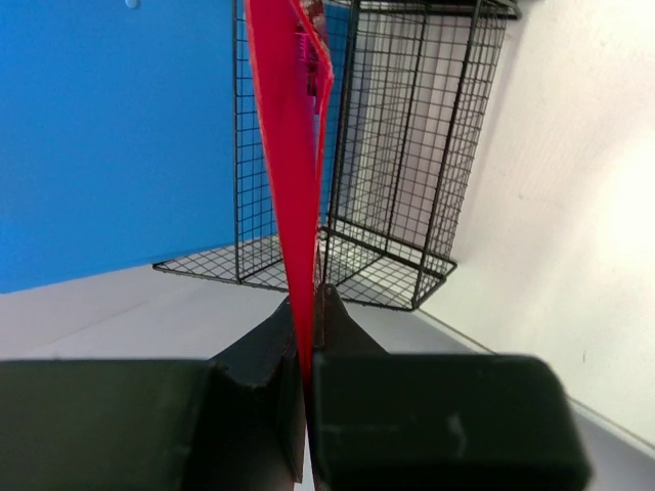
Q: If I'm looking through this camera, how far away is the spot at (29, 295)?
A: 37.4 cm
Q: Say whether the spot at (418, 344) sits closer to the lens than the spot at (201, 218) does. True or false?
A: false
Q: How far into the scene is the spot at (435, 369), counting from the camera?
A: 3.4 cm
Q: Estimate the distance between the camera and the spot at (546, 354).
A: 42.0 cm
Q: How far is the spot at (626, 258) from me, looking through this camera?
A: 34.7 cm
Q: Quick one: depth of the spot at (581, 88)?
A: 32.5 cm
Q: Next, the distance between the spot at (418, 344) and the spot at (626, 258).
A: 23.4 cm
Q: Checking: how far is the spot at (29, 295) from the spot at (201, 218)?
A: 17.9 cm
